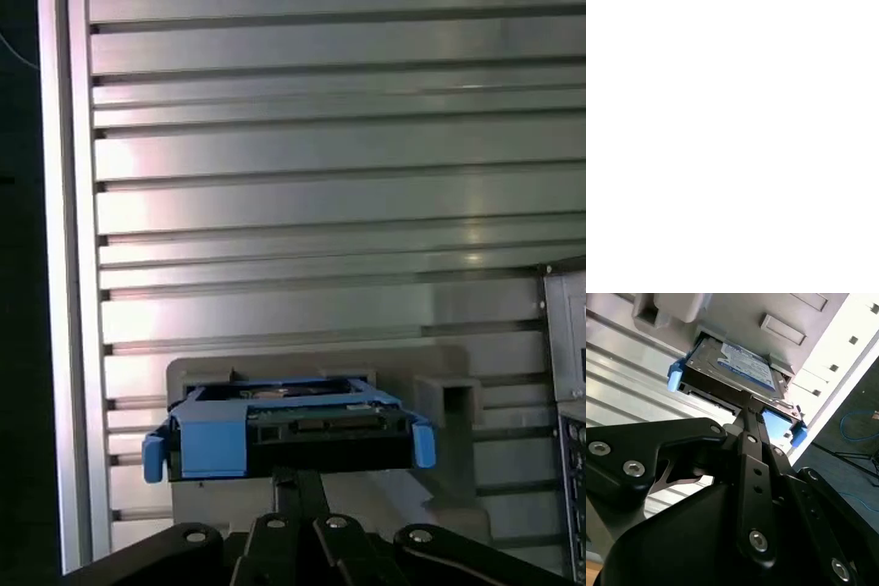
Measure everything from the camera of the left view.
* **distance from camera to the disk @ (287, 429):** 20 cm
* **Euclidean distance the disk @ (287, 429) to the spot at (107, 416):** 20 cm
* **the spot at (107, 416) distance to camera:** 34 cm
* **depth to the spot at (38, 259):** 113 cm
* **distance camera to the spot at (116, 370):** 34 cm
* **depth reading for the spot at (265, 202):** 36 cm
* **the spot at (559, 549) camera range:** 36 cm
